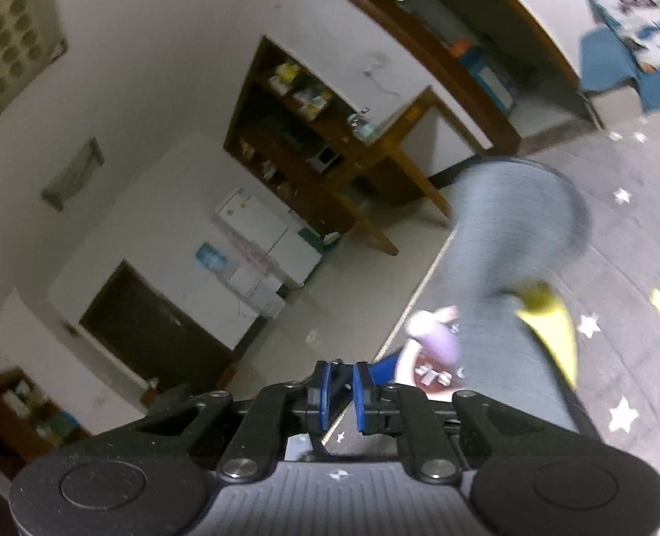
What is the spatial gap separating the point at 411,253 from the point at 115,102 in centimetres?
270.6

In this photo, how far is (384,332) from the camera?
71.99 inches

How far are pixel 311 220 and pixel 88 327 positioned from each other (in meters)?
3.077

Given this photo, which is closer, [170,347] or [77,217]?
[77,217]

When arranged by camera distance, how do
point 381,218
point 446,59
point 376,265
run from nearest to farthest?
point 446,59, point 376,265, point 381,218

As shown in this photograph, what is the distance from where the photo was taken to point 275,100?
3.325m

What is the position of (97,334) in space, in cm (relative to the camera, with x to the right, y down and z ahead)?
(-272.5, 72.4, 323.1)

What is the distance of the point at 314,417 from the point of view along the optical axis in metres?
0.083

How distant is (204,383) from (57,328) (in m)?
1.903

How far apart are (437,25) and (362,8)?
154.1cm

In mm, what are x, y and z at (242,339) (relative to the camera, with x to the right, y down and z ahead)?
(-1056, 855, 3927)

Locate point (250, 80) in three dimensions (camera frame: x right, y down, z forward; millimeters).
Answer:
(-774, -1840, 2875)

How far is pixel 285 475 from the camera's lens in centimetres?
5.2

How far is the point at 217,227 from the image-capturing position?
386.1cm

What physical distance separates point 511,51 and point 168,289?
4690mm

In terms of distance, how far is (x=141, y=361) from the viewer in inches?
134.02

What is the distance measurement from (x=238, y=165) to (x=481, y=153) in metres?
2.954

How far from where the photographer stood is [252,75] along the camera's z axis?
2.808 metres

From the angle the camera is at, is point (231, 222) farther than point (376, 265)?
Yes

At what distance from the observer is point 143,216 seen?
3538 millimetres

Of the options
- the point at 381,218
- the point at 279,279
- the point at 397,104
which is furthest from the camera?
the point at 279,279

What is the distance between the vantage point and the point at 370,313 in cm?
212.3

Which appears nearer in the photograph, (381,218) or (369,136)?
(369,136)
